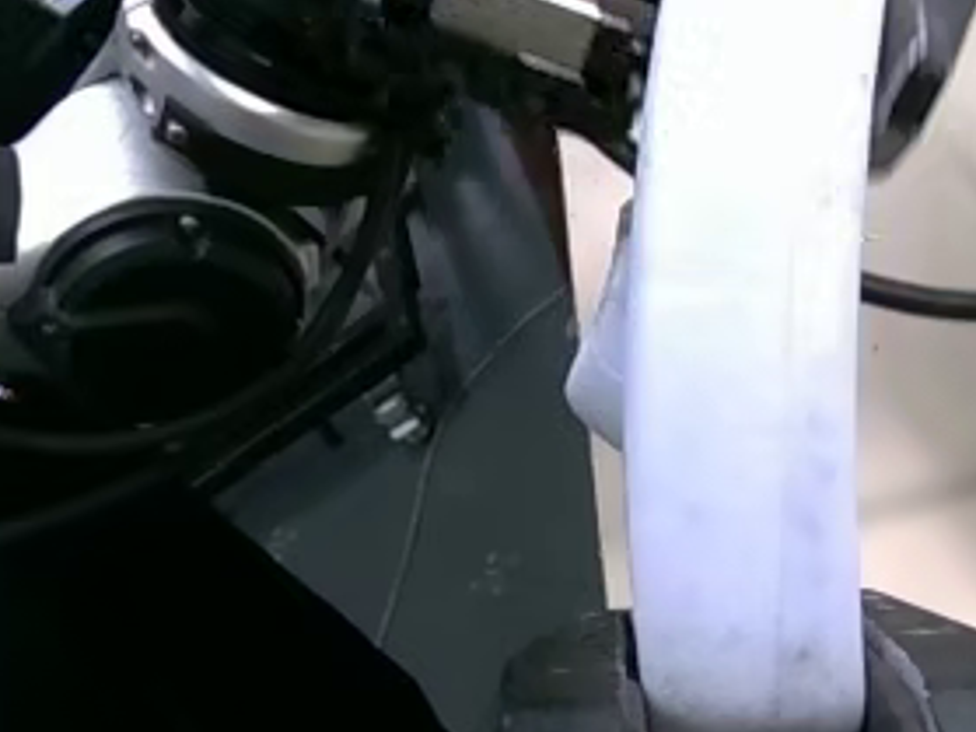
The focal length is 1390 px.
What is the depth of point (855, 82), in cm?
8.6
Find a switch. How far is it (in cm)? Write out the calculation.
Pixel: (746, 313)
Edge pixels: (623, 308), (857, 318)
Size in the image = √((857 − 623)² + (318 − 308)²) = 234 px
Actual size ≈ 1.4 cm
Depth = focal length × actual size ÷ size in the image = 1390 × 1.4 ÷ 234 = 8.3 cm
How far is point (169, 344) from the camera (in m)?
0.332
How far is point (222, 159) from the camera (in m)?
0.310
